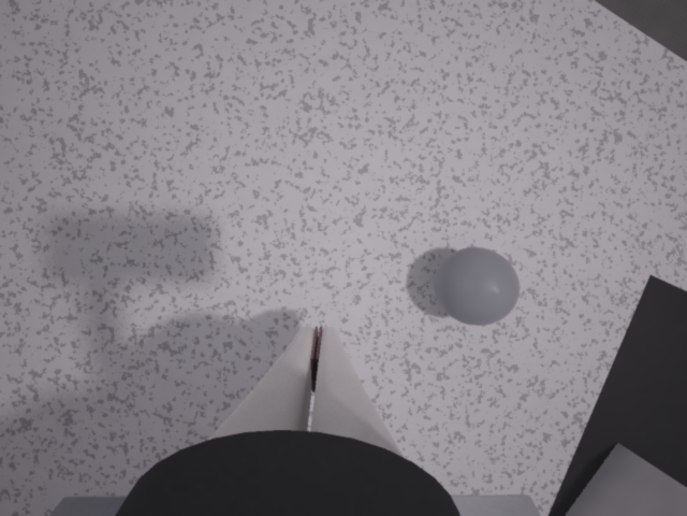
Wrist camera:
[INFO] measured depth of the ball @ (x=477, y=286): 12cm
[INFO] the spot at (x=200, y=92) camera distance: 15cm
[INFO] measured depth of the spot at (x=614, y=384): 17cm
